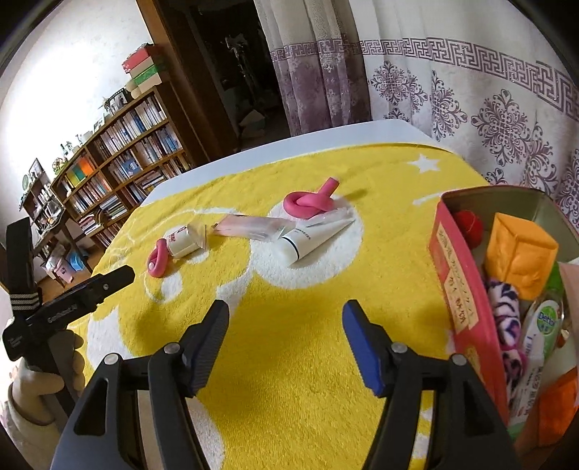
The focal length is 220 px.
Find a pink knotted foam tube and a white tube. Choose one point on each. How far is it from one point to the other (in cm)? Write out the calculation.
Pink knotted foam tube: pixel (302, 204), depth ≈ 26.4 cm
White tube: pixel (302, 240), depth ≈ 22.0 cm
Gap in the image plane ≈ 4.5 cm
Depth gap = 26.4 - 22.0 = 4.4 cm
Distance = √(gap in the image plane² + depth gap²) = √(4.5² + 4.4²) = 6.3 cm
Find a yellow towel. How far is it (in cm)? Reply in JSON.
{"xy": [284, 398], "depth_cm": 13.7}
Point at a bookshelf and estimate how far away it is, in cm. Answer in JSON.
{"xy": [147, 144], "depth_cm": 125.4}
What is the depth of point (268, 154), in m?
0.479
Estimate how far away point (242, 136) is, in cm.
267.1
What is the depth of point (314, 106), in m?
0.608
